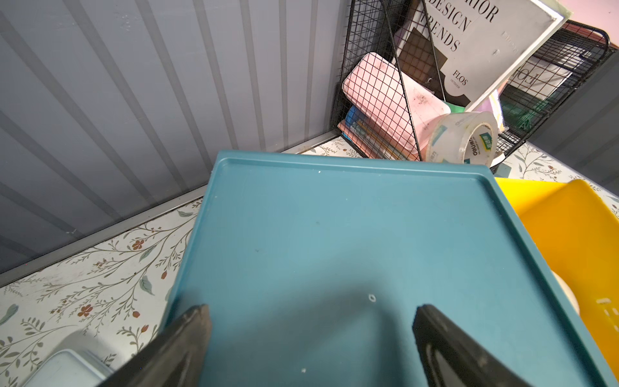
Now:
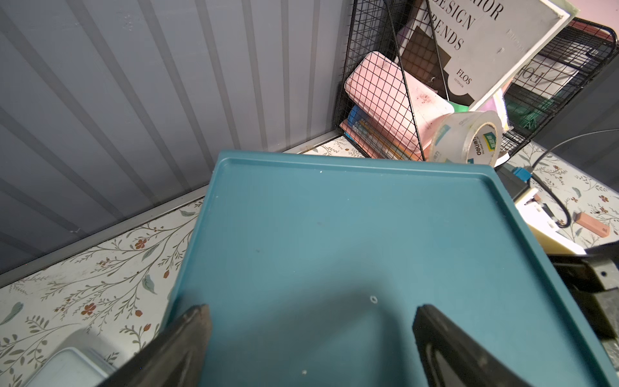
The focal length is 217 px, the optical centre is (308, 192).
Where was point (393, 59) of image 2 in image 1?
[390, 60]
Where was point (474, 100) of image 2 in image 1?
[470, 101]
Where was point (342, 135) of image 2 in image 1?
[340, 136]
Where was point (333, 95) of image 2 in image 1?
[331, 96]
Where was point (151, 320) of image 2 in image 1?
[148, 321]
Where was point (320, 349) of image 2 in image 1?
[319, 348]
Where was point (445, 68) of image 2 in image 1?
[441, 69]
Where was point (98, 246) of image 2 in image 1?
[95, 247]
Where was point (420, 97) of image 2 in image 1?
[417, 98]
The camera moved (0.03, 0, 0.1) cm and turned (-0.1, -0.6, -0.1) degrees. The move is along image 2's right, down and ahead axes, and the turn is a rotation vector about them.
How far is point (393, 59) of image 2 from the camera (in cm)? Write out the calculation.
In image 1: (390, 60)
Lens distortion: small, but non-square pixels can throw off triangulation
Depth ≈ 42.3 cm
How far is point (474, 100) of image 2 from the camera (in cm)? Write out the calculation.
In image 1: (470, 101)
Lens distortion: small
With the camera's turn undone = (470, 101) rotated by (0.1, 0.6, 0.1) degrees = (474, 100)
Shift in x = 474 - 474 = 0 px, too small to triangulate
Depth ≈ 33.0 cm
